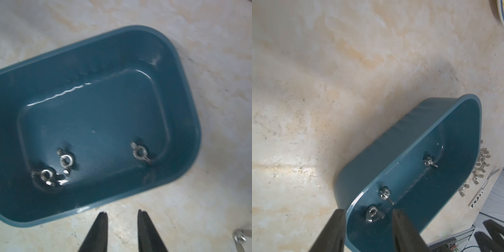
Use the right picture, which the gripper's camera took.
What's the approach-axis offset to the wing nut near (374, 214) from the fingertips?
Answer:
approx. 3.7 in
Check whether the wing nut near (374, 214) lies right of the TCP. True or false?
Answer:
true
